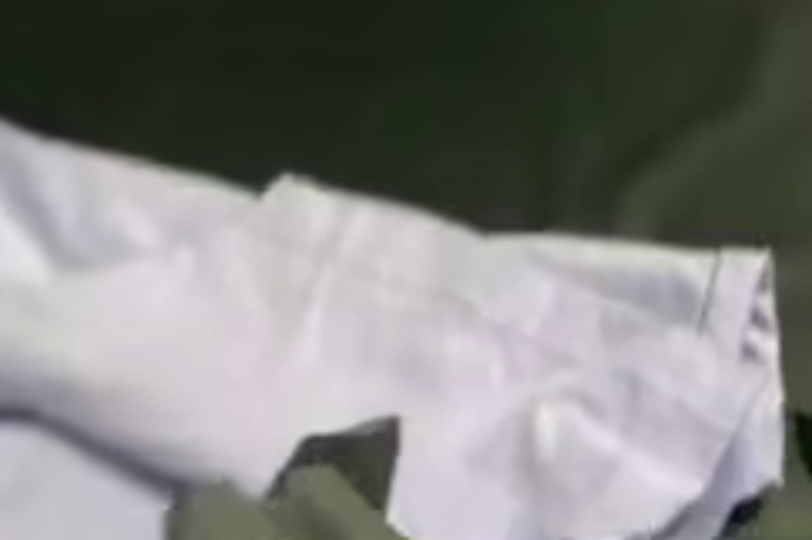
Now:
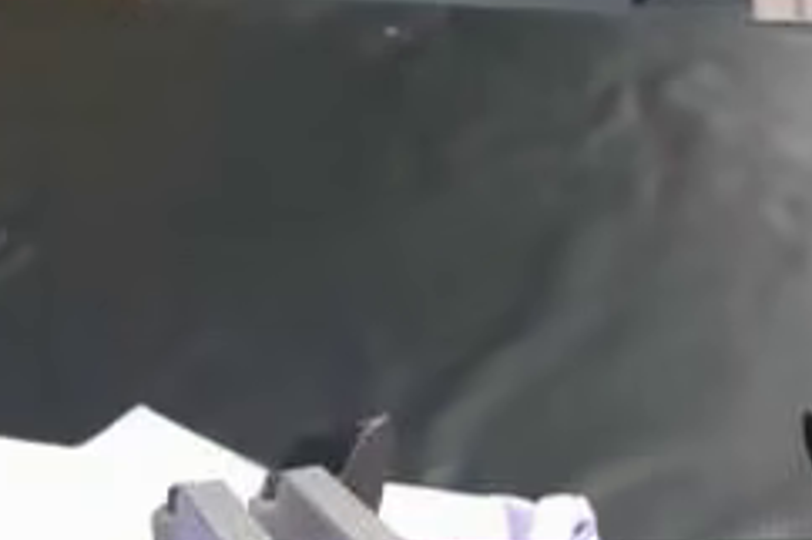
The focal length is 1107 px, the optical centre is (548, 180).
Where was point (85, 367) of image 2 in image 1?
[286, 88]
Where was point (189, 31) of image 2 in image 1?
out of view
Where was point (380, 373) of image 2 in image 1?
[571, 135]
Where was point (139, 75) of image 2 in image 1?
out of view
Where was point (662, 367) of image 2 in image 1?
out of view
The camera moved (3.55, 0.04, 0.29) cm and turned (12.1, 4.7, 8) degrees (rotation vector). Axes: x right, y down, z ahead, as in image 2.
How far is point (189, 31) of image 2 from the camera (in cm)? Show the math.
Match in image 1: out of view, so can't triangulate
Depth ≈ 58.8 cm
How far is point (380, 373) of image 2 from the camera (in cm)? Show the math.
Match in image 1: (571, 135)
Lens distortion: small
Corrected for the turn = (571, 135) rotated by (-12.1, -4.7, -8) degrees = (490, 374)
Parallax in x = 490 - 380 = 110 px
Pixels from centre = 490 - 548 = -58 px
Depth = (focal length × move right - pixels from centre × move ahead) / parallax = (1107 × 3.55 - (-58) × 0.29) / 110 = (3929.85 - (-16.82)) / 110 = 3946.67 / 110 = 35.9 cm
